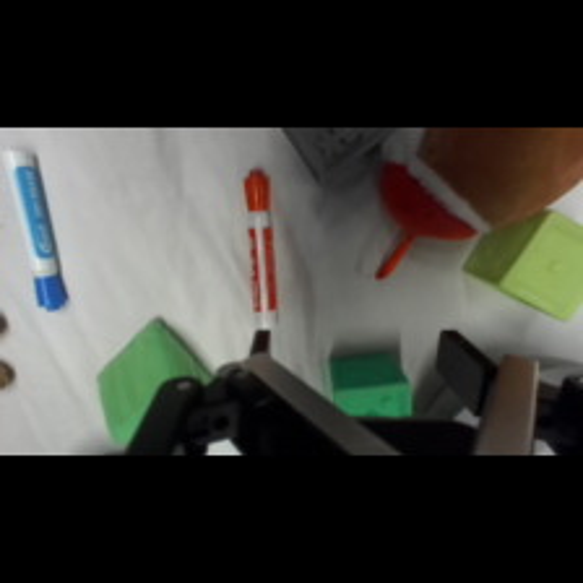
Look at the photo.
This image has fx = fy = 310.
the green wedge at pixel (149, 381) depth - 24.4 cm.
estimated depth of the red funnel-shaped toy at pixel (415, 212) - 20.6 cm.
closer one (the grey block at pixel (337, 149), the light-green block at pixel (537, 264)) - The light-green block.
